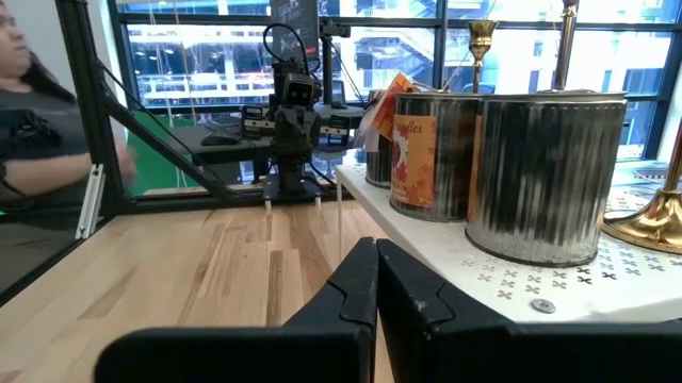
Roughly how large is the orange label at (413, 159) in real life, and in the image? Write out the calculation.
True size ≈ 6.6 cm
Edges: (412, 204), (414, 116)
Size in pixels = √((414 − 412)² + (204 − 116)²) = 88 px
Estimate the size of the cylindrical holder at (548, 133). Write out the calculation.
True size ≈ 9.3 cm
Edges: (536, 264), (554, 92)
Size in pixels = √((554 − 536)² + (264 − 92)²) = 173 px
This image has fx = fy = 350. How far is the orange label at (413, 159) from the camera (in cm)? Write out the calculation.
Distance = focal length × true size ÷ size in pixels = 350 × 6.6 ÷ 88 = 26.2 cm
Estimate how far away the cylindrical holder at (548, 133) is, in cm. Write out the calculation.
Distance = focal length × true size ÷ size in pixels = 350 × 9.3 ÷ 173 = 18.8 cm
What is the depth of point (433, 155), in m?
0.244
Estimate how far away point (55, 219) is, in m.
0.678
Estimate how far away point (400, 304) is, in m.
0.075
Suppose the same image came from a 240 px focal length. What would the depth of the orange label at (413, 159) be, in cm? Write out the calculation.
Distance = focal length × true size ÷ size in pixels = 240 × 6.6 ÷ 88 = 18.0 cm
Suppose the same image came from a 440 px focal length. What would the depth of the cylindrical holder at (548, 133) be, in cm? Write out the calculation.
Distance = focal length × true size ÷ size in pixels = 440 × 9.3 ÷ 173 = 23.7 cm
